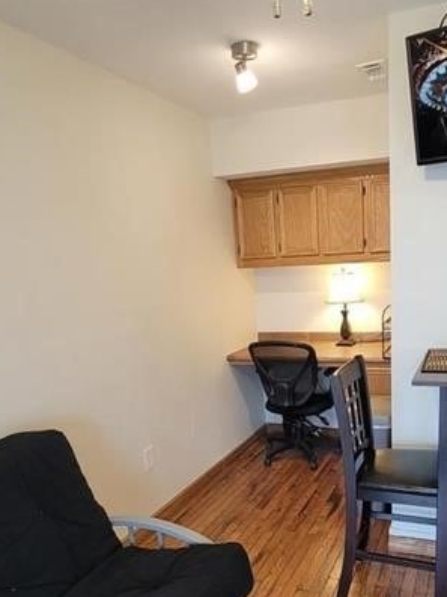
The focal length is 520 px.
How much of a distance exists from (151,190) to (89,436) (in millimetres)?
1479

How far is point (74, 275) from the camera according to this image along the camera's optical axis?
2700mm

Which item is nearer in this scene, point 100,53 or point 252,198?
point 100,53

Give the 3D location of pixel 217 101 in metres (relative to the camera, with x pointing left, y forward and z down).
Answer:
(0.00, 3.63, -1.19)

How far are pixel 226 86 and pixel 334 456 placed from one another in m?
2.59

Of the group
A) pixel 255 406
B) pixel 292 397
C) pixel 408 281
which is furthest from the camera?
pixel 255 406

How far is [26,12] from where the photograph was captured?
2419 mm

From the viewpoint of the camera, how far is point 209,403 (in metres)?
3.78

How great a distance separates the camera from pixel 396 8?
7.72ft

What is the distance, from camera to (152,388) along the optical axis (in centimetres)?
317

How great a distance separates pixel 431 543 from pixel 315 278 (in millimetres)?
2402

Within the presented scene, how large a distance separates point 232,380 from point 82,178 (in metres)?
1.94

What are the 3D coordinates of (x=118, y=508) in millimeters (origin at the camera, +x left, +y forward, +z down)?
(574, 2792, 1157)

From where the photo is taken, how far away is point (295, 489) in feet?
10.9

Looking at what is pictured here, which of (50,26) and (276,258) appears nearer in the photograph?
(50,26)

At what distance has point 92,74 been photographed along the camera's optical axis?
2934 mm

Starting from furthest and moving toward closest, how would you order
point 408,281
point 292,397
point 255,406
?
point 255,406 → point 292,397 → point 408,281

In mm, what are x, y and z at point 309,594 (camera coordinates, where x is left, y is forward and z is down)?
(-389, 2169, 1362)

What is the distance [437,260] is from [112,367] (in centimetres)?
174

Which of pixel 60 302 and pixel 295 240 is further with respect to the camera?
pixel 295 240

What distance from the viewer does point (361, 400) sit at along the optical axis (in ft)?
7.38

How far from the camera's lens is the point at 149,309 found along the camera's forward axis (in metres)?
3.20

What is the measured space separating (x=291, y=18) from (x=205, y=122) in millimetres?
1597
